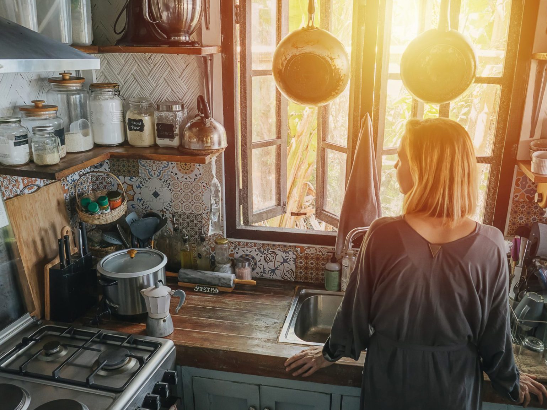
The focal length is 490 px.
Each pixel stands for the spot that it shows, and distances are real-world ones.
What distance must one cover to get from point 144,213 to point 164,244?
0.57 ft

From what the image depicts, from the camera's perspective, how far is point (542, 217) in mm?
2008

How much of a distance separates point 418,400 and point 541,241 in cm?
98

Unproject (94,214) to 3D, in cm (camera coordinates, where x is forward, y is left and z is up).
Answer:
(200, 72, -4)

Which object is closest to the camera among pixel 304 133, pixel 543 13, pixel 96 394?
pixel 96 394

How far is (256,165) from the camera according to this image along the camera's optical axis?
92.2 inches

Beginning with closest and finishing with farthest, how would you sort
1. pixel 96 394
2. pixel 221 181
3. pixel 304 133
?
1. pixel 96 394
2. pixel 221 181
3. pixel 304 133

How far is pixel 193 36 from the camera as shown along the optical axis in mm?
2093

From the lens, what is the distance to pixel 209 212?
2266 mm

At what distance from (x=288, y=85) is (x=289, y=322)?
919mm

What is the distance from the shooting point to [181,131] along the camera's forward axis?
2053 mm

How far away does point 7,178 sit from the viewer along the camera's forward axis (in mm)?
1850

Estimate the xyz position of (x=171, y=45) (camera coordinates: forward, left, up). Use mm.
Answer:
(1845, 380, 594)

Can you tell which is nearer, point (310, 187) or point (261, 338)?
point (261, 338)

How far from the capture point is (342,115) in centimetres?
250

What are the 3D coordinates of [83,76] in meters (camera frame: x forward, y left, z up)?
(2.16, 0.82, 0.56)

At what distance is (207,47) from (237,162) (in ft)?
1.77

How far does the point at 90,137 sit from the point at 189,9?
0.65 meters

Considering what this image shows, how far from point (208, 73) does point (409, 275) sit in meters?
1.27

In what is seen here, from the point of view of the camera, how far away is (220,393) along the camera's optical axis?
1.85 meters

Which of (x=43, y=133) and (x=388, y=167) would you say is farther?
(x=388, y=167)

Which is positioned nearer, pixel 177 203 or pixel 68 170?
pixel 68 170

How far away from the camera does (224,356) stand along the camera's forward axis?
5.80ft
